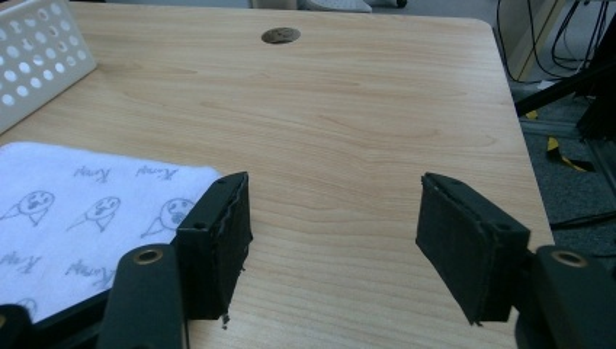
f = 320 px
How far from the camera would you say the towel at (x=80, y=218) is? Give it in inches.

6.8 in

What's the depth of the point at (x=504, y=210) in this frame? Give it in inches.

7.8 in

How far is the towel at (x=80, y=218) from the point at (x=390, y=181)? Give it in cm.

18.8 cm

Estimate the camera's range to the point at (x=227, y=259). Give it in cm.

7.6 cm

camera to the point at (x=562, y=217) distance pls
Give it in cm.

87.2 cm

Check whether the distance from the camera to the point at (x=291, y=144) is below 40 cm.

yes

